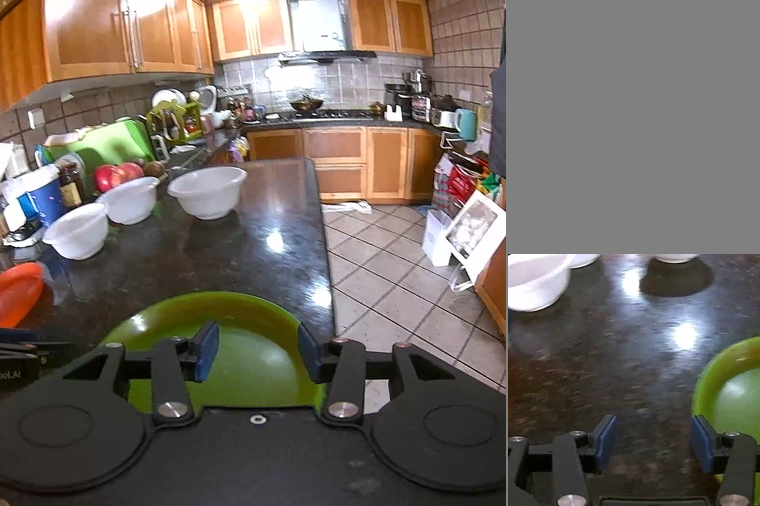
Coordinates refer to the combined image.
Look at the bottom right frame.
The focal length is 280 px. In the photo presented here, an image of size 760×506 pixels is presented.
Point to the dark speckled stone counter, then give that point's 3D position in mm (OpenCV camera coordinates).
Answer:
[615, 346], at (-20, -36, 294)

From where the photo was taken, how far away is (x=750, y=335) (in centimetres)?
28.9

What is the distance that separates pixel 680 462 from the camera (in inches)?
8.07

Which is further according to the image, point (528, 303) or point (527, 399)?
point (528, 303)

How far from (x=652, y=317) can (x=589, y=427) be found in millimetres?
158

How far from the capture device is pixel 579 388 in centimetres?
26.0

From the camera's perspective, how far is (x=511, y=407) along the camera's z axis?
25.0 centimetres

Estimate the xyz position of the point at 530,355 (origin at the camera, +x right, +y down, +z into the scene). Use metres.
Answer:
(-0.118, -0.027, 0.296)

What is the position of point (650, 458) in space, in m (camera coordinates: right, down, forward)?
(0.012, 0.062, 0.209)

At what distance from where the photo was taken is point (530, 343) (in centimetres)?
30.8

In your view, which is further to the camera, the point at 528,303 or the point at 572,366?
the point at 528,303

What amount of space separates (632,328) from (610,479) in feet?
0.575

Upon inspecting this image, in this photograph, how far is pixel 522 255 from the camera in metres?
0.353

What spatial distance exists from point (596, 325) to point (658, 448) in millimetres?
172

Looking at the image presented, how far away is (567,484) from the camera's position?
70mm

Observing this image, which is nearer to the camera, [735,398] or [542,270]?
[735,398]

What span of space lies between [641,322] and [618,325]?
26mm

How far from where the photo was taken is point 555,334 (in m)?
0.315
